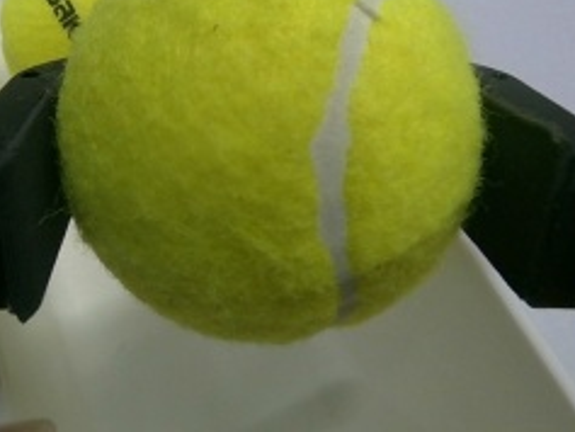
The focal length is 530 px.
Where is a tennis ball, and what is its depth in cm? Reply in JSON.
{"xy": [270, 127], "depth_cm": 5.4}
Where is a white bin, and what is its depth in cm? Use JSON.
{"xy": [447, 365], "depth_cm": 12.7}
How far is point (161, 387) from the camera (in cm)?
17.8
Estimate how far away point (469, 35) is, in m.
0.260
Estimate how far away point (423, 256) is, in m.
0.065
